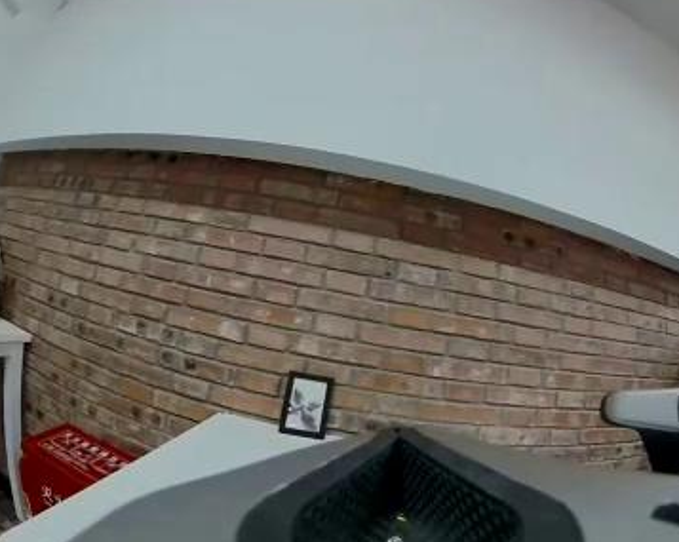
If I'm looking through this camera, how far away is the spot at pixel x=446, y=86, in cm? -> 70.3 cm
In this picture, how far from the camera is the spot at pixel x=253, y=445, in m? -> 0.544 m
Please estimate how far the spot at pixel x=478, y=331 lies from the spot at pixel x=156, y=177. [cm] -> 107.6 cm
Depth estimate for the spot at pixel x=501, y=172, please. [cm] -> 64.5 cm
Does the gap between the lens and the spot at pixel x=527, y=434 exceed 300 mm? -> Yes
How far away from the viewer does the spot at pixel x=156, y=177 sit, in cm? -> 85.0 cm
